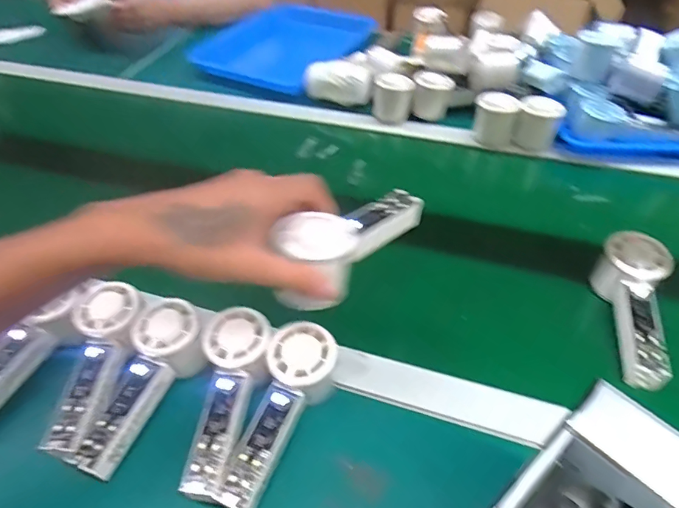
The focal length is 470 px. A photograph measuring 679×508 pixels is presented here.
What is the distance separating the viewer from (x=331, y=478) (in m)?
0.42

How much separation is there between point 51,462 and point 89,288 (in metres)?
0.15

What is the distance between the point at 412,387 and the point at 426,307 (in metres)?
0.23

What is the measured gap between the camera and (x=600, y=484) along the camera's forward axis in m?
0.27

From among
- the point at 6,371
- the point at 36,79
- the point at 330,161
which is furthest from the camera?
the point at 36,79

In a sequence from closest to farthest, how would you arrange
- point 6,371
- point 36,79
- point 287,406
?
point 287,406 → point 6,371 → point 36,79

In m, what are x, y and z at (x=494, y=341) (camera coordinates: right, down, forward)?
(0.203, 0.115, 0.623)

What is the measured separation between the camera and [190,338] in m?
0.41

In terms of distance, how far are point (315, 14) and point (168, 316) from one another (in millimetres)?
1095

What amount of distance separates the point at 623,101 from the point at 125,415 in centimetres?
76.0

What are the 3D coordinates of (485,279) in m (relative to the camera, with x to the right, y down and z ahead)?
(0.191, 0.033, 0.621)

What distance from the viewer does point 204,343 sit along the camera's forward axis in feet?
1.32

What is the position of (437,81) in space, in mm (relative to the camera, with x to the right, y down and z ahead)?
(158, -280, 766)

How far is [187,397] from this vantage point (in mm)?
436

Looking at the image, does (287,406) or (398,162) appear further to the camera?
(398,162)

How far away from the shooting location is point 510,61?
0.73 metres

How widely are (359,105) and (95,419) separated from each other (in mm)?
615

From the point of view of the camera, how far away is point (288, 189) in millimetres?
334

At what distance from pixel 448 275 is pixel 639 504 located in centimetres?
39.3

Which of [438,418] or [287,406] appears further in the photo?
[438,418]

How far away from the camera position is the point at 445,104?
2.524 ft

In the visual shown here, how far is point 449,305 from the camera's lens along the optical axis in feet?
2.12
